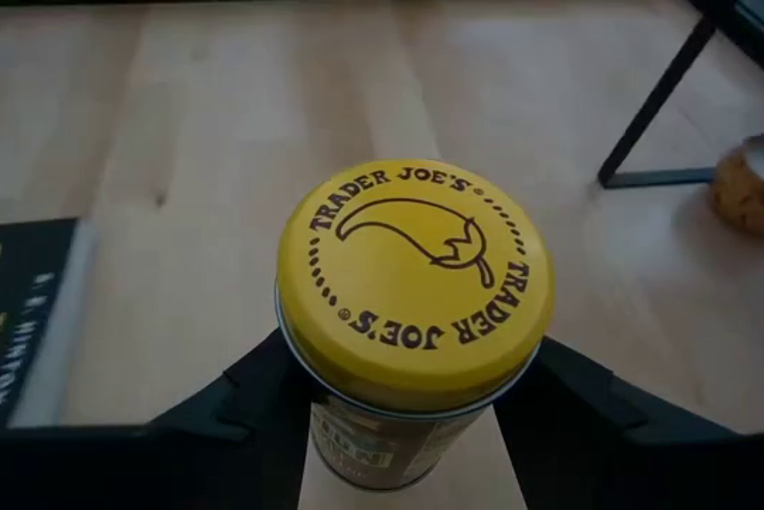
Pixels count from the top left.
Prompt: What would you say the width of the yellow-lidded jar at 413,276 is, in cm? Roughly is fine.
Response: 5

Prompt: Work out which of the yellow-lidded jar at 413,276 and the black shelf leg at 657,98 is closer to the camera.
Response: yellow-lidded jar

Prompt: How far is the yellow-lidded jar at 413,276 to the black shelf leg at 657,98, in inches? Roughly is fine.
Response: 10

